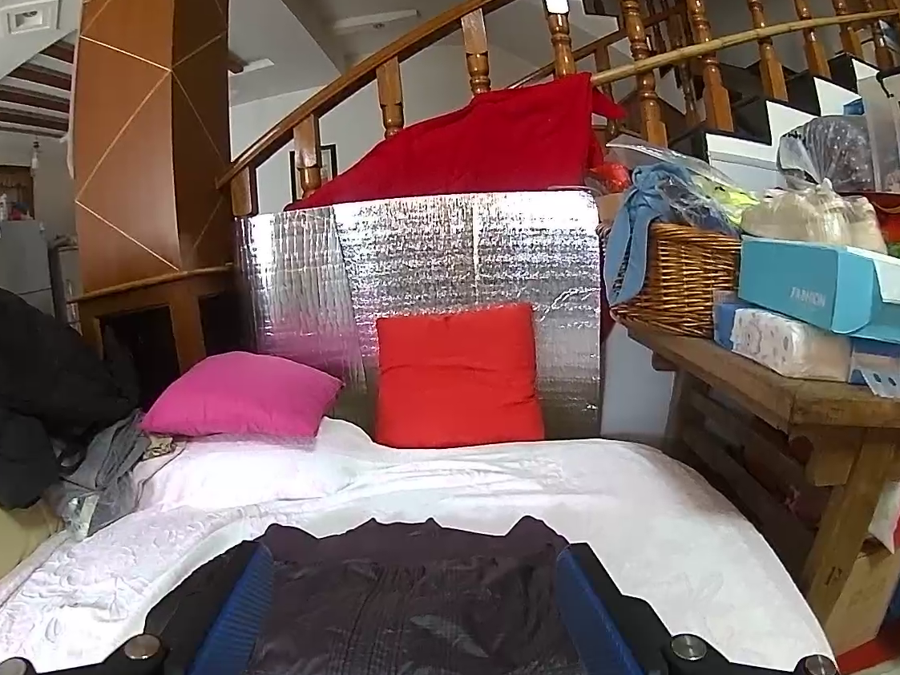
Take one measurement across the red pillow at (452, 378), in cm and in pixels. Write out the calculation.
Actual span: about 38.5 cm
Edge pixels: (378, 385), (535, 371)
Apparent span = sqrt((535 - 378)^2 + (385 - 371)^2) = 158 px
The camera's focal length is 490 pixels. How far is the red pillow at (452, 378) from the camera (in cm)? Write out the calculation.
Distance from the camera = focal length * actual span / apparent span = 490 * 38.5 / 158 = 119.4 cm
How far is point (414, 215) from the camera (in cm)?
120.3
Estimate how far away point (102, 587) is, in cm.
62.1
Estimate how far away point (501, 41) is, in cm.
332.9
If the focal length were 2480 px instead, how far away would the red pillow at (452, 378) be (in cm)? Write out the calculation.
Distance from the camera = focal length * actual span / apparent span = 2480 * 38.5 / 158 = 604.3 cm
